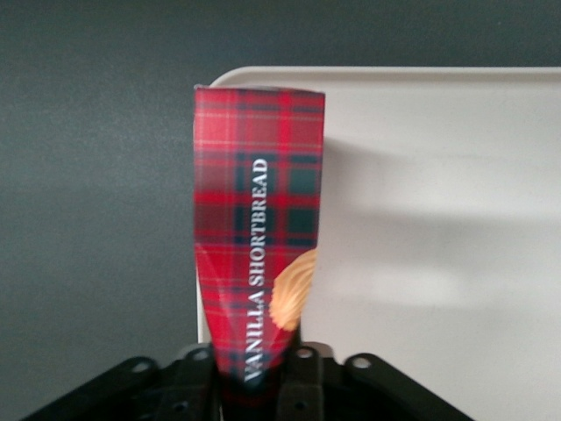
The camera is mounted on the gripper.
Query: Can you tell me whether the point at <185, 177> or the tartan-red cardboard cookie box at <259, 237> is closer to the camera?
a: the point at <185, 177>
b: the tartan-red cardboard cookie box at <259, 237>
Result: b
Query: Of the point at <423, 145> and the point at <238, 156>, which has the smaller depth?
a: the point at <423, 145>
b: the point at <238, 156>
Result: b
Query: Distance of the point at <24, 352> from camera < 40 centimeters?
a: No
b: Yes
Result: b
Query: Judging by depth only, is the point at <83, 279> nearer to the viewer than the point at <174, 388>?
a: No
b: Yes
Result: a
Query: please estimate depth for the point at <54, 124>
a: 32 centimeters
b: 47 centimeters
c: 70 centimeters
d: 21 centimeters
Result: d
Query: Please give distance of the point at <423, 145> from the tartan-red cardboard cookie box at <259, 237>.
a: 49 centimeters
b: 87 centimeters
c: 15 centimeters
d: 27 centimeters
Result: c
